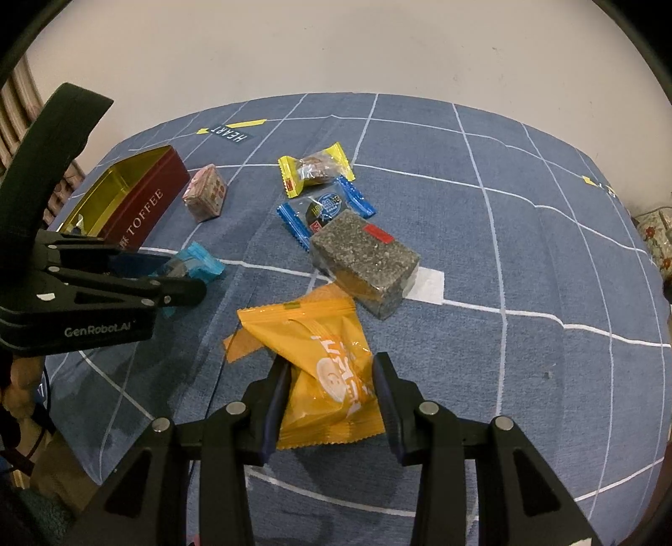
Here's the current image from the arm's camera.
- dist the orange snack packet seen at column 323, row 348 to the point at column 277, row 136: 0.29 m
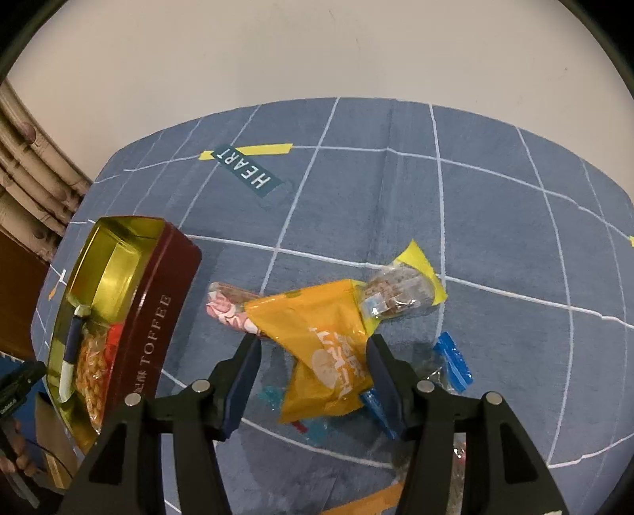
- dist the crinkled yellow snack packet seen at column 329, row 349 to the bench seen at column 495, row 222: 0.17 m
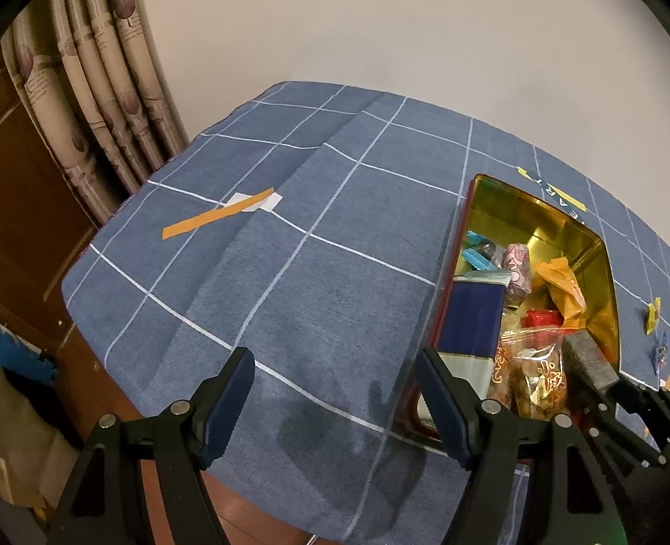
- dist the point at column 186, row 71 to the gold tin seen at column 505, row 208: 0.86 m
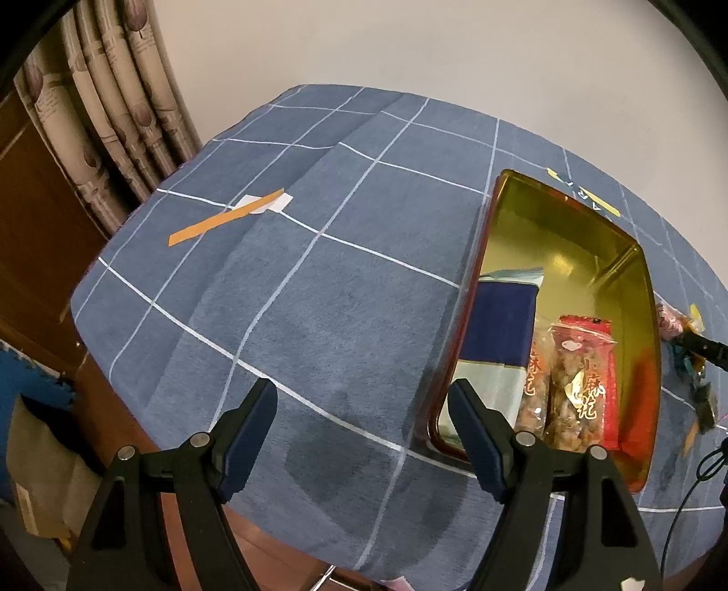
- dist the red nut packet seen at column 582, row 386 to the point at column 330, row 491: 0.17 m
